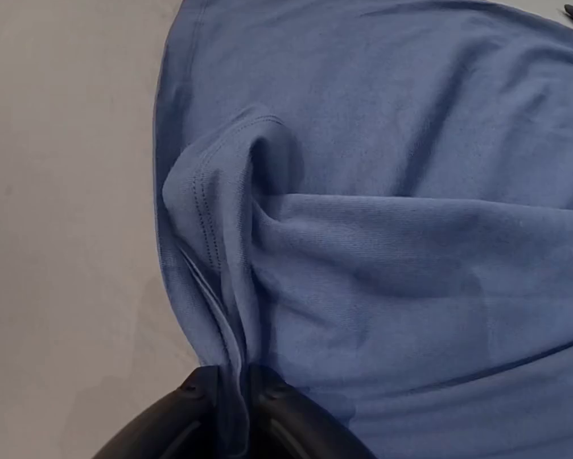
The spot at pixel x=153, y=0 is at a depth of 0.221m.
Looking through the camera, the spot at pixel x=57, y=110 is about 0.160m away.
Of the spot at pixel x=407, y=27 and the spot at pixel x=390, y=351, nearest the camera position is the spot at pixel x=390, y=351.
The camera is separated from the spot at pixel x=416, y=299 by 0.152m.
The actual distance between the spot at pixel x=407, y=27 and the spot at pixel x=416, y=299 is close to 0.200m.
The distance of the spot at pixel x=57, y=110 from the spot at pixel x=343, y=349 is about 0.216m.
